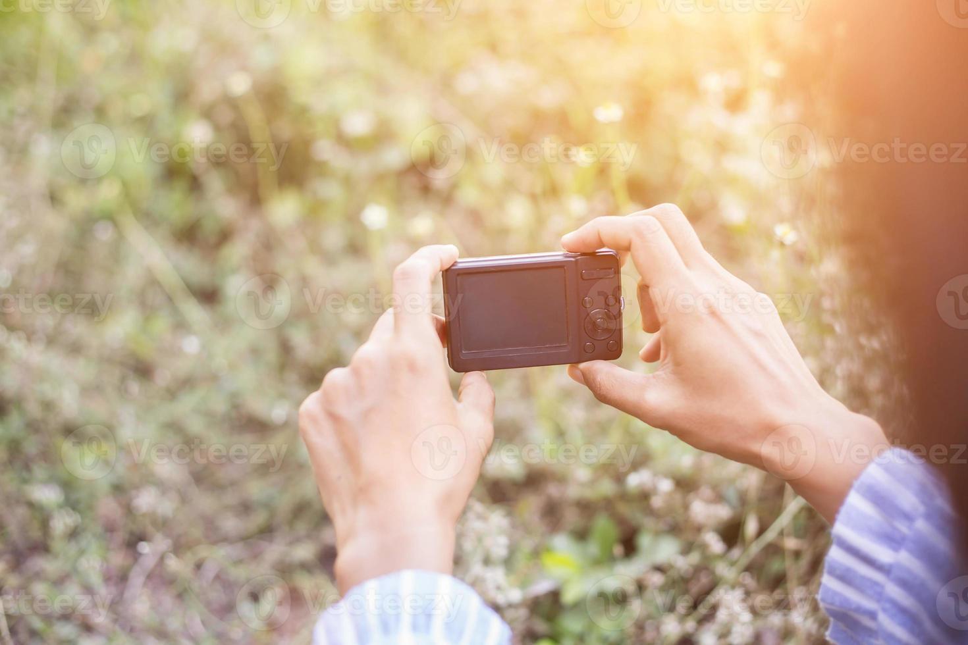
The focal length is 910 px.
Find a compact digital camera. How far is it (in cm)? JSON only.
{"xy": [533, 309], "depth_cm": 48.9}
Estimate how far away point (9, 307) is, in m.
0.70
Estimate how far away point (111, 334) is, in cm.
71.5
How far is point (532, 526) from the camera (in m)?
0.62
